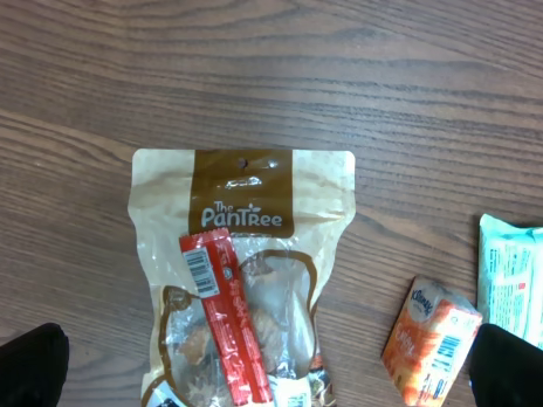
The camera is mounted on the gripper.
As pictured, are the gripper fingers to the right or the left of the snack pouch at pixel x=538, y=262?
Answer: Left.
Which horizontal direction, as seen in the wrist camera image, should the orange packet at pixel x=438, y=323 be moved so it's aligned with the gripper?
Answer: Left.
